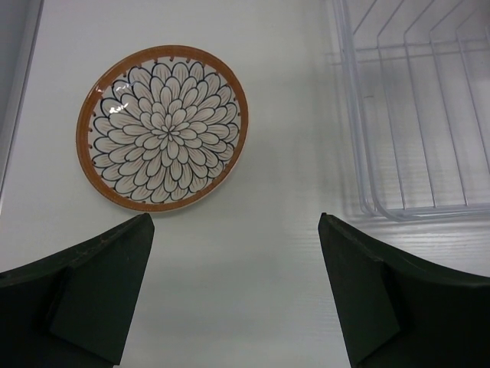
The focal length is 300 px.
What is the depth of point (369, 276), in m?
0.088
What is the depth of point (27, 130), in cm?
39.6
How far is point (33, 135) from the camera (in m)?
0.394
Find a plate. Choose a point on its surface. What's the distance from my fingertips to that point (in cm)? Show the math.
Where the fingertips would meet: at (234, 221), depth: about 14.9 cm
Plate: at (162, 126), depth: about 36.9 cm
Ahead = object depth - fingertip depth = 36.9 - 14.9 = 22.0 cm
Right of the fingertips: about -9.8 cm
Down from the fingertips: about -8.9 cm
Straight-line distance = sqrt(ahead^2 + right^2 + down^2) = sqrt(22.0^2 + (-9.8)^2 + (-8.9)^2) = 25.7 cm
